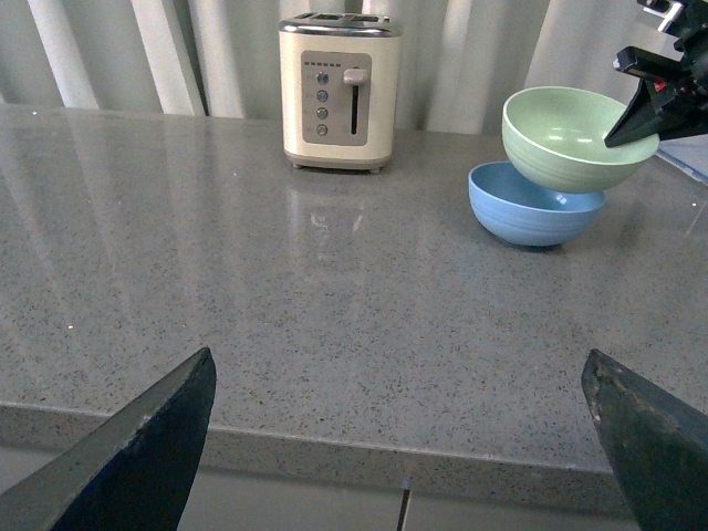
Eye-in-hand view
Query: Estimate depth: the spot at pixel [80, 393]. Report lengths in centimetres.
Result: 27.5 centimetres, roughly.
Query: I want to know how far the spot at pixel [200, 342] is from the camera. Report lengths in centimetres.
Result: 31.7 centimetres or so.
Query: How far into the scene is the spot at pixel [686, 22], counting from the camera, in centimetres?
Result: About 37.0 centimetres.
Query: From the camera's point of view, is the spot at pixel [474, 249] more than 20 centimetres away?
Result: Yes.
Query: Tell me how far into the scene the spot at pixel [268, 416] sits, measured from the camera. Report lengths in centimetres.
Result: Depth: 26.6 centimetres.
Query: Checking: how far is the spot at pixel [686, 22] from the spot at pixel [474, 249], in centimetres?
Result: Looks like 25.7 centimetres.
